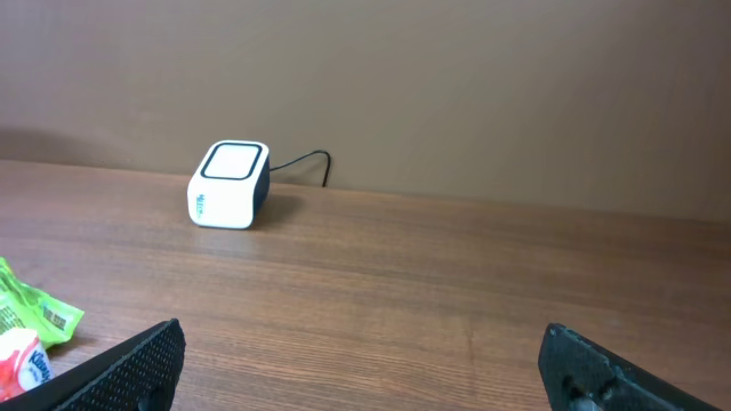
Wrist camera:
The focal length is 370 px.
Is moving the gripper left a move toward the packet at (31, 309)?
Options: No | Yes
Yes
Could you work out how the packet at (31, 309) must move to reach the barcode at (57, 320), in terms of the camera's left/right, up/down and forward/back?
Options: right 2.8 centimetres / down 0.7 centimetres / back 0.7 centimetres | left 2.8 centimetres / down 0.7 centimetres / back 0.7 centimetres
right 2.8 centimetres / down 0.7 centimetres / back 0.7 centimetres
